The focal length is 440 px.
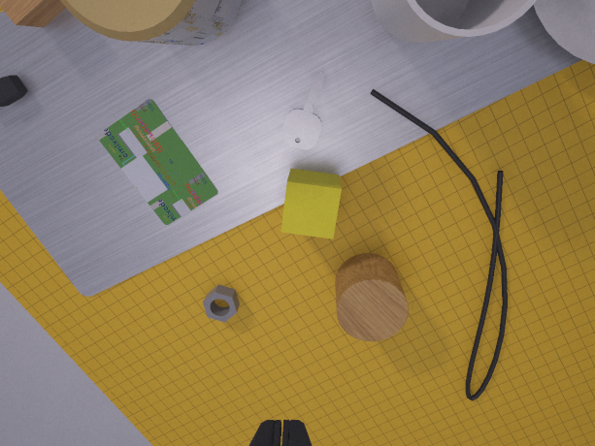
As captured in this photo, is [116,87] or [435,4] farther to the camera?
[116,87]

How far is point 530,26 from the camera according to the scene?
293 millimetres

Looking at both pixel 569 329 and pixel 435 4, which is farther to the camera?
pixel 569 329

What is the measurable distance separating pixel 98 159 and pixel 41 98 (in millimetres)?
58

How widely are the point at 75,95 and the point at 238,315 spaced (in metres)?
0.217

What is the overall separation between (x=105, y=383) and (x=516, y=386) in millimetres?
383

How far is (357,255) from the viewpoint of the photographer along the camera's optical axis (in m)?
0.360

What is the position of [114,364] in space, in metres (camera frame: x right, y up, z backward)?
(-0.170, -0.131, -0.416)

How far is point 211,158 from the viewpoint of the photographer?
1.110 feet

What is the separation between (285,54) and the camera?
30.8 centimetres

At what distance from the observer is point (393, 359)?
0.397 metres

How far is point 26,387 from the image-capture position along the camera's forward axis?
55.85 inches

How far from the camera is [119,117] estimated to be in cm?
33.1

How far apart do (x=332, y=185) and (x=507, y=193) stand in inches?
5.55

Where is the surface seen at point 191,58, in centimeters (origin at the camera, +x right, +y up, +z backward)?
(-7.5, 11.7, -31.3)

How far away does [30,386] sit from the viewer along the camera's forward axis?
141.6 centimetres
